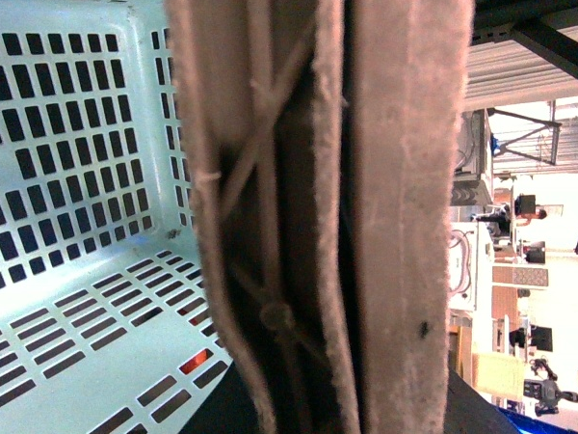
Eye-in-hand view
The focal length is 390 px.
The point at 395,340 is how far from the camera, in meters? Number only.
0.055

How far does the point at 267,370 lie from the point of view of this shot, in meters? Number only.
0.058

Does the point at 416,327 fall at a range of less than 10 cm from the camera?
yes

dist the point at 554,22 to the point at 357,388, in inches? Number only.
29.2

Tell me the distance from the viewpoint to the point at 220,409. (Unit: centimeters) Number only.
6.0

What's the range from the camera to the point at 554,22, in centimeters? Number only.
59.0

